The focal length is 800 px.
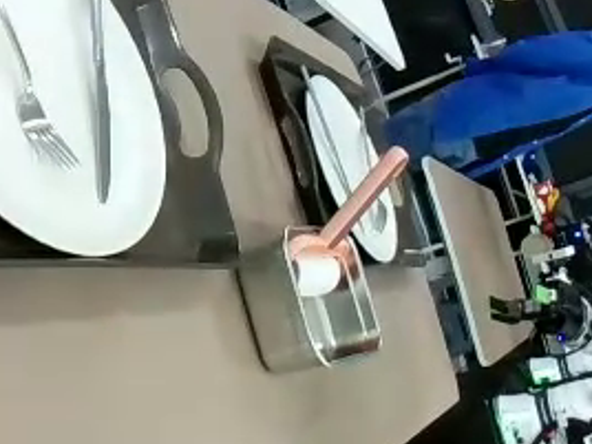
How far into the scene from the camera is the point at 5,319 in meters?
0.416

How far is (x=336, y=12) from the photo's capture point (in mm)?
1418

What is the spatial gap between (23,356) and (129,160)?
179 millimetres

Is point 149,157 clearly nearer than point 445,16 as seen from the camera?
Yes

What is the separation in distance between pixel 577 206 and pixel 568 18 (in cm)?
114.6

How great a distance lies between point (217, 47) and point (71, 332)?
1.447 ft

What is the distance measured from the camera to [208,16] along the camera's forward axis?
2.720 feet

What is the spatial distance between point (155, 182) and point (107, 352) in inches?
5.33

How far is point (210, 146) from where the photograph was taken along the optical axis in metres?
0.662

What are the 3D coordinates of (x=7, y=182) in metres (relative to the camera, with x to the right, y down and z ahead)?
(-0.162, -0.024, 0.433)

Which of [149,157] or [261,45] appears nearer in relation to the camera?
[149,157]

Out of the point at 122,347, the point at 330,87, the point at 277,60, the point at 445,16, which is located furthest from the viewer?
the point at 445,16

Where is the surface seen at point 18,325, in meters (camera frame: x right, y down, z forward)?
(-0.153, 0.057, 0.423)

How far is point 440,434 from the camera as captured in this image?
206.3cm

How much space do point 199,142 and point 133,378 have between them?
0.871ft

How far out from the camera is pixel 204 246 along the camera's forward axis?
63.0cm

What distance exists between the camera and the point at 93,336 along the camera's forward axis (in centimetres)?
48.2

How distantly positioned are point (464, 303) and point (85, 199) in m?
1.765

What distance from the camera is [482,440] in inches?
79.09

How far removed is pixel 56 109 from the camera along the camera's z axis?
1.646ft

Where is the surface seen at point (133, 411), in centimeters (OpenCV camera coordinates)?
(-10.2, 12.1, 49.3)

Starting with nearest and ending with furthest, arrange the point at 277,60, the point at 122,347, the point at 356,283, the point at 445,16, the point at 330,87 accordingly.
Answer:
the point at 122,347
the point at 356,283
the point at 277,60
the point at 330,87
the point at 445,16

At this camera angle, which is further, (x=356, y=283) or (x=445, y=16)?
(x=445, y=16)
